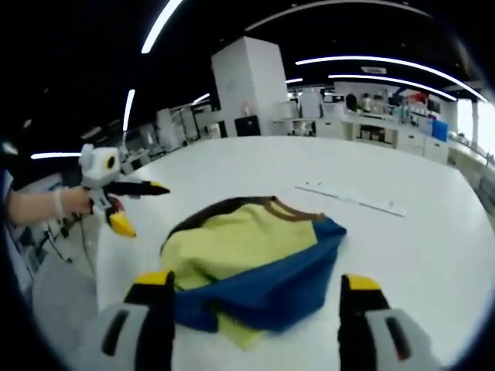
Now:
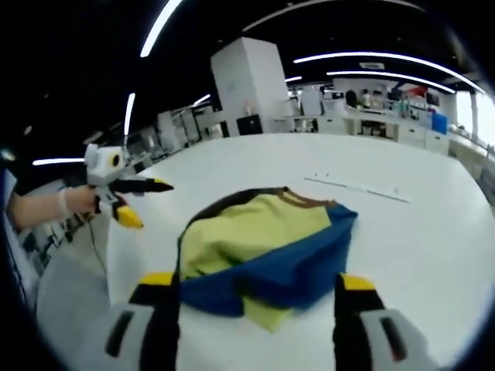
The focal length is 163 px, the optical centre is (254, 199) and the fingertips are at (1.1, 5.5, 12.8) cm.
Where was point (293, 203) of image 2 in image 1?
[279, 216]
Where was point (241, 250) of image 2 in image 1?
[218, 267]
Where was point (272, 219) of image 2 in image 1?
[257, 232]
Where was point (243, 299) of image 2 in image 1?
[217, 317]
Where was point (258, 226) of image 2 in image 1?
[241, 240]
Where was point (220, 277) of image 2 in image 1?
[197, 293]
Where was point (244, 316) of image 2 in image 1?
[218, 333]
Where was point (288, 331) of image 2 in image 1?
[262, 351]
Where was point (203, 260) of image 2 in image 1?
[180, 275]
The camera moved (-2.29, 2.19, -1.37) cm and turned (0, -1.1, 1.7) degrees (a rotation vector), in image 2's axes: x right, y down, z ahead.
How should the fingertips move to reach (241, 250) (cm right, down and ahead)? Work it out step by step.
Same point in image 1: (218, 267)
Lens distortion: too large to triangulate
Depth by eye ≈ 20.3 cm
Right of the camera ≈ -1.6 cm
Down from the camera ≈ 6.6 cm
Offset = (right, down, depth) - fingertips = (-1.6, 6.6, 20.3) - (1.1, 5.5, 12.8) = (-2.7, 1.1, 7.5) cm
Between the fingers? no
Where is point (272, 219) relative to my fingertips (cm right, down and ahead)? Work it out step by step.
Same point in image 1: (257, 232)
Lens distortion: small
Without the rotation = (257, 232) rotated by (0, 1.1, -1.7) degrees = (261, 232)
Shift in y = 232 - 219 = 13 px
Pixels from centre = 232 - 199 = 33 px
Depth = (focal length · move down - pixels from centre · move ahead) / shift = (163 · 2.19 - 33 · (-1.37)) / 13 = (356.97 - (-45.21)) / 13 = 402.18 / 13 = 30.9 cm
Right of the camera = (x - centre x) · depth / focal length = (272 - 254) · 30.9 / 163 = 3.4 cm
Down from the camera = (y - centre y) · depth / focal length = (219 - 199) · 30.9 / 163 = 3.8 cm
Offset = (right, down, depth) - fingertips = (3.4, 3.8, 30.9) - (1.1, 5.5, 12.8) = (2.3, -1.7, 18.1) cm
Between the fingers? no
